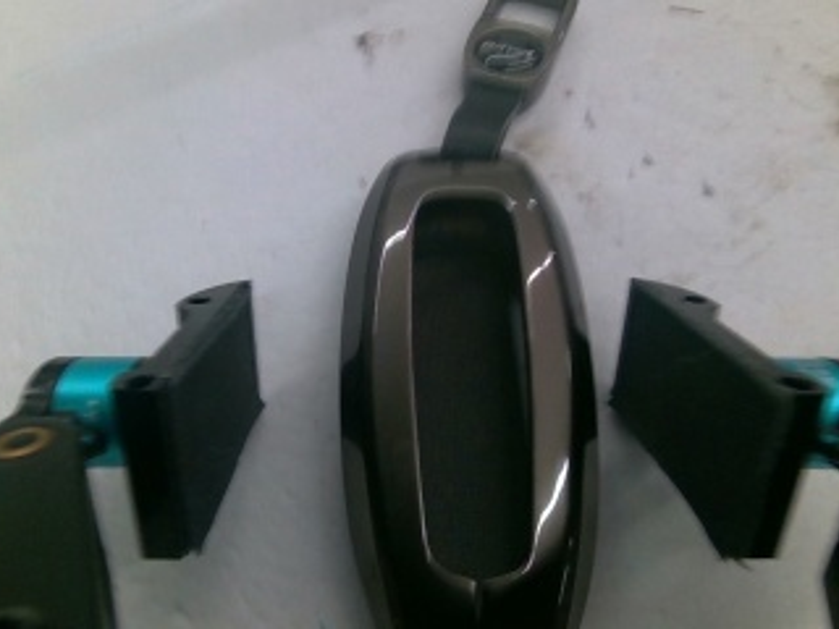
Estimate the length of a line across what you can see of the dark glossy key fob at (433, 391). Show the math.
Actual span ≈ 3.7 cm
Edge pixels: (342, 391), (593, 391)
Apparent span = 593 - 342 = 251 px
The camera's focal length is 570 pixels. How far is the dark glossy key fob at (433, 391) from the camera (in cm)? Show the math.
Depth = focal length * actual span / apparent span = 570 * 3.7 / 251 = 8.4 cm
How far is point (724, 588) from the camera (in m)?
0.094
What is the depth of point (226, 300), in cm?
8.5
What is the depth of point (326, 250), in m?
0.118
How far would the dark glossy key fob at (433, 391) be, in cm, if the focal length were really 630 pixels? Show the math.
Depth = focal length * actual span / apparent span = 630 * 3.7 / 251 = 9.3 cm
